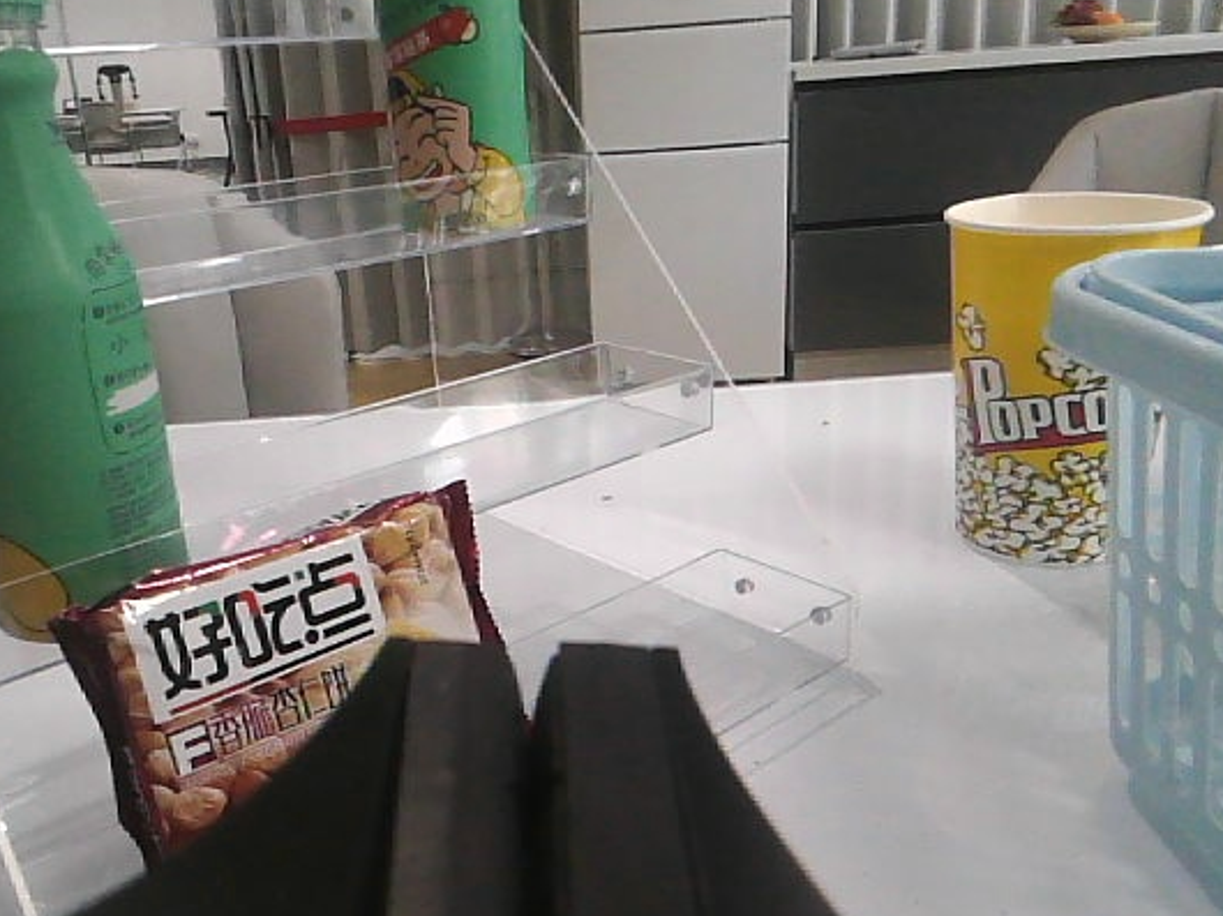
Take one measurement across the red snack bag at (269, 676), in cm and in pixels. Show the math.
Physical span ~ 13.1 cm
Endpoints: (105, 735), (483, 600)
Span in the image = sqrt((483 - 105)**2 + (735 - 600)**2) = 401 px
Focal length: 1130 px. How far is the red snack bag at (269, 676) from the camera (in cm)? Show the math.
Distance from the camera = focal length * physical span / span in the image = 1130 * 13.1 / 401 = 36.9 cm
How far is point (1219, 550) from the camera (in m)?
0.330
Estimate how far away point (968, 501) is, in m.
0.614
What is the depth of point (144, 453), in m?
0.368
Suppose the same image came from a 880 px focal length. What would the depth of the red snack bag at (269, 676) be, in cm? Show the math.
Distance from the camera = focal length * physical span / span in the image = 880 * 13.1 / 401 = 28.7 cm
